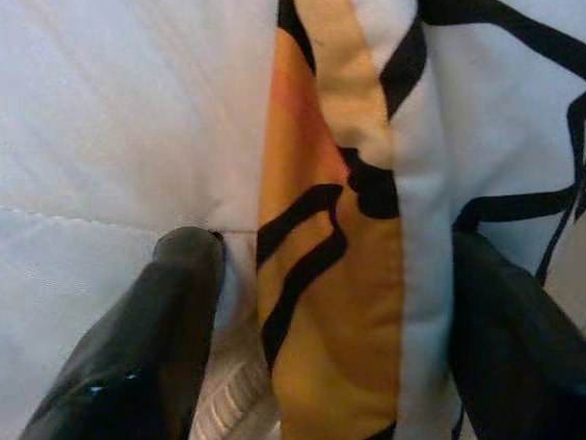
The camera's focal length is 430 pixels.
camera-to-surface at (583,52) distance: 8.1 cm
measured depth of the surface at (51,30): 8.3 cm
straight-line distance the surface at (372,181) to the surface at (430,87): 1.8 cm
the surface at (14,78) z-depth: 8.3 cm
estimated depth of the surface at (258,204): 9.2 cm
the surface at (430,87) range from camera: 6.9 cm
